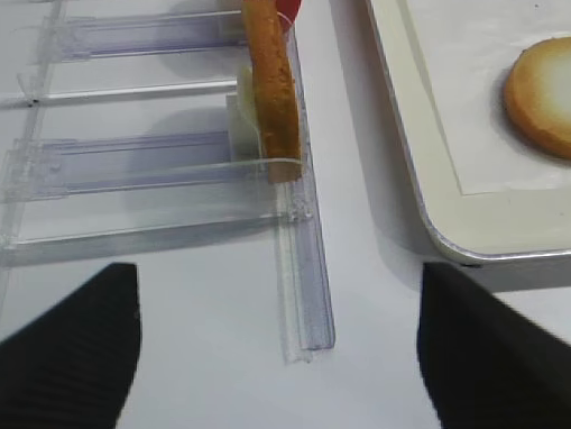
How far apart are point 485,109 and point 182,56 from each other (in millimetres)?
236

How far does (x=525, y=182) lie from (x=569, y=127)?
1.85 inches

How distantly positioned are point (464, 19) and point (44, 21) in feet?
1.15

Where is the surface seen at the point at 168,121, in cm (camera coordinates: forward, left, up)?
(39.9, 8.6, 6.8)

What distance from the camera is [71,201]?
1.201ft

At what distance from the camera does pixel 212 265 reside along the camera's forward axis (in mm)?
340

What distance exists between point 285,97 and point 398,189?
12.6 centimetres

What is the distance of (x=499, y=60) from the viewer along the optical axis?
42.3 cm

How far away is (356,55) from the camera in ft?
1.41

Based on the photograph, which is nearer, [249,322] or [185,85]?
[249,322]

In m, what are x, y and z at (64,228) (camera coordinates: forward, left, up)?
(0.353, 0.141, -0.009)

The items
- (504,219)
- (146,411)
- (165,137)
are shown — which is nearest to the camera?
(146,411)

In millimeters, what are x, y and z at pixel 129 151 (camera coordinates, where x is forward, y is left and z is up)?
(386, 110, 45)

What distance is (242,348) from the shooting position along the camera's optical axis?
314 mm

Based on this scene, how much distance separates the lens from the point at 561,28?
1.447ft

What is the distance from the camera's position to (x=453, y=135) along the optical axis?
383mm

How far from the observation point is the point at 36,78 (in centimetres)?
42.1

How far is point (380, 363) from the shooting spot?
1.012 feet

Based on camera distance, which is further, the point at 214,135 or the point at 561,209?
the point at 214,135

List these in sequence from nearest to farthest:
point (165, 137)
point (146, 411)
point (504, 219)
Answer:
1. point (146, 411)
2. point (504, 219)
3. point (165, 137)

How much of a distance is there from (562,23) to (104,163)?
14.83 inches

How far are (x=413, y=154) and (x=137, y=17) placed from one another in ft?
0.87

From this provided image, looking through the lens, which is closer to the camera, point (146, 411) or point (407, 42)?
point (146, 411)
